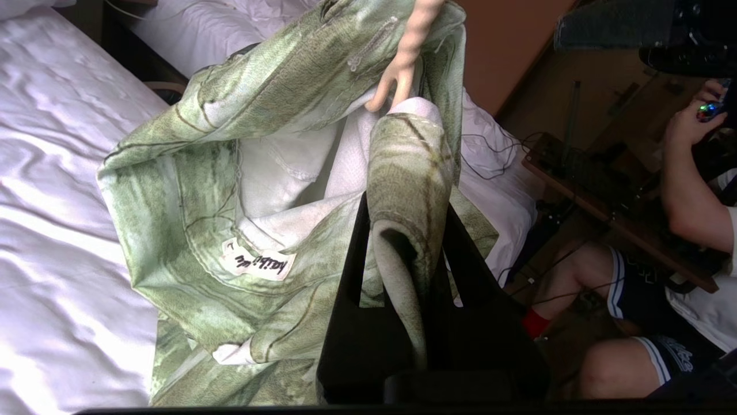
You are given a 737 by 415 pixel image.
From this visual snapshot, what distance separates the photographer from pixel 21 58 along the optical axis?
63.0cm

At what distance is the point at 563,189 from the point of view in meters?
0.923

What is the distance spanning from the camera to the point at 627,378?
89.9cm

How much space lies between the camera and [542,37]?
2.167 metres

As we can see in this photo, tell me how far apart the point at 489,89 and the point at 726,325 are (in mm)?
1881

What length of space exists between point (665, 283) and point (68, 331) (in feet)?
4.488

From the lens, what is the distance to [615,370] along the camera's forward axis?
0.913 metres

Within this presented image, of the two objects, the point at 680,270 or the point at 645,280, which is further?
the point at 645,280

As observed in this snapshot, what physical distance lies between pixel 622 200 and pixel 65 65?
4.389 feet

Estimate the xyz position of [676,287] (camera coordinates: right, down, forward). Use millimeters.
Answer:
(852, 216, 1006)

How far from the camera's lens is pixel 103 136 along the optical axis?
22.62 inches

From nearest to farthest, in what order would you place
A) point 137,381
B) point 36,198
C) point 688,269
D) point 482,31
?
point 137,381
point 36,198
point 688,269
point 482,31

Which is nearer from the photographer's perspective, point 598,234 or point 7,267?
point 7,267

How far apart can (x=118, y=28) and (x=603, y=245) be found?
1.931 m

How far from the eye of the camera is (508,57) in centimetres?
230.1

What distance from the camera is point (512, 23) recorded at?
7.175 ft

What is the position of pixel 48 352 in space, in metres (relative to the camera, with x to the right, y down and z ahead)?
(-0.294, 0.131, 0.335)

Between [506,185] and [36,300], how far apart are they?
122.0 cm

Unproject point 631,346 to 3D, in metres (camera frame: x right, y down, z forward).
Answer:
(0.676, 0.350, 0.935)

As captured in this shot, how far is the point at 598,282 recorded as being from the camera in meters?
1.176

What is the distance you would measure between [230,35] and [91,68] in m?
0.606

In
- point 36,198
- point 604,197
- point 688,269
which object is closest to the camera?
point 36,198

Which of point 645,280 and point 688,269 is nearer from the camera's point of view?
point 688,269
